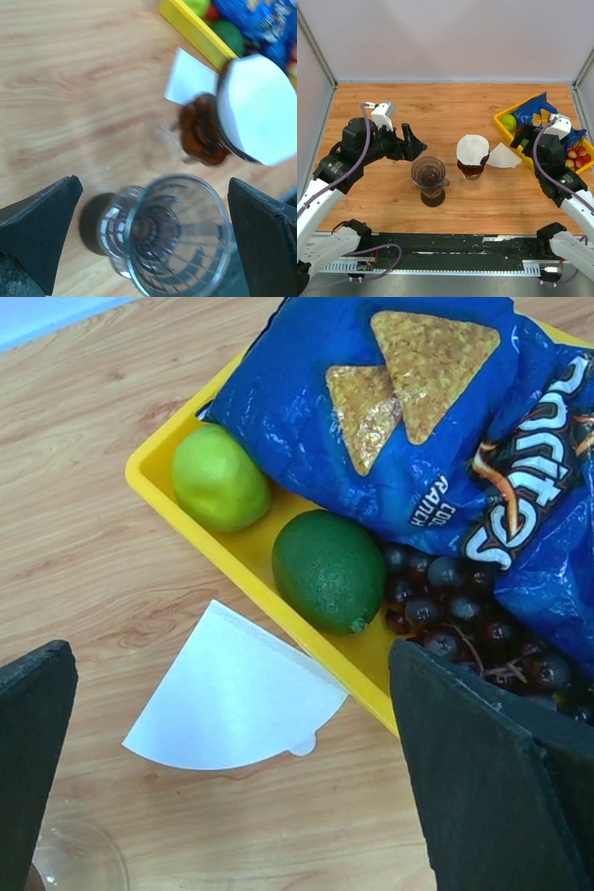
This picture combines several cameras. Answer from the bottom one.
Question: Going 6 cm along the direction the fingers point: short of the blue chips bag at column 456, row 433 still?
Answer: Yes.

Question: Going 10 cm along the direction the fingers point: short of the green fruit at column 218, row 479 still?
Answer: Yes.

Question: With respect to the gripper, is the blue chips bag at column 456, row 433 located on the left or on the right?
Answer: Pretty sure it's right.

